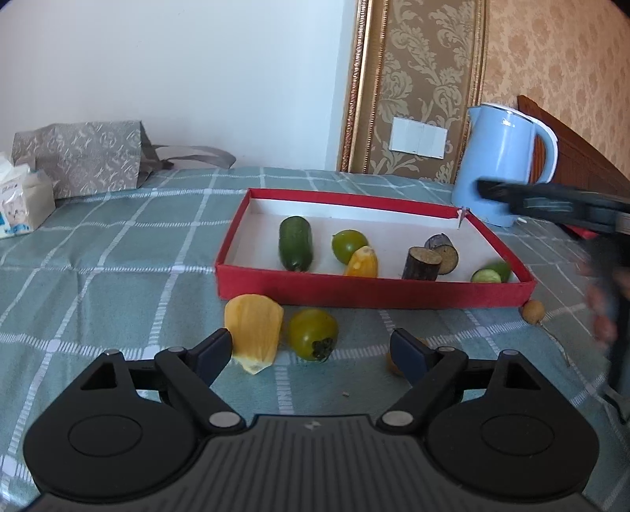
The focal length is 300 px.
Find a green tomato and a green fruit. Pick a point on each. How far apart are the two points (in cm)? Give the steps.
Green tomato: pixel (313, 334), depth: about 17.5 cm
Green fruit: pixel (347, 244), depth: about 27.8 cm
Offset across the image: about 6.8 cm
Depth offset = 27.8 - 17.5 = 10.3 cm
Straight-line distance = sqrt(offset across the image^2 + depth offset^2) = sqrt(6.8^2 + 10.3^2) = 12.3 cm
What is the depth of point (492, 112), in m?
0.42
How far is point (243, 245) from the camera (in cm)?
30.5
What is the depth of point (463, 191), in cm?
52.1
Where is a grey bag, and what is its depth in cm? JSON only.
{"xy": [83, 158], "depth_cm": 36.1}
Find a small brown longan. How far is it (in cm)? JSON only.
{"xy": [534, 312], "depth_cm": 23.4}
